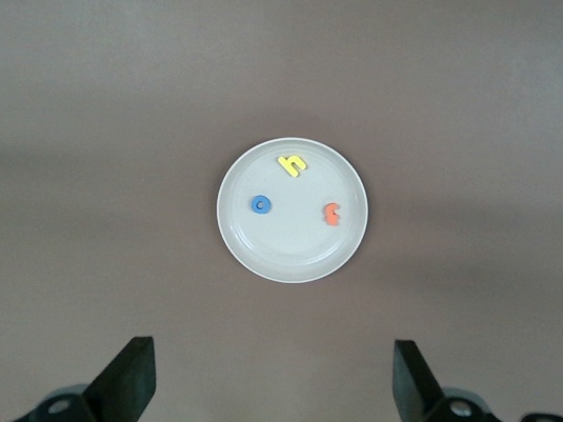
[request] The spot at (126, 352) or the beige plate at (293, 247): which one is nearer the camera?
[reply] The spot at (126, 352)
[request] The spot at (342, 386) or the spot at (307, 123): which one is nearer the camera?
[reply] The spot at (307, 123)
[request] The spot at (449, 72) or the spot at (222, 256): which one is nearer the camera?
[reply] The spot at (449, 72)
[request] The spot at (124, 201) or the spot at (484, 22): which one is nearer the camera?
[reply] The spot at (484, 22)
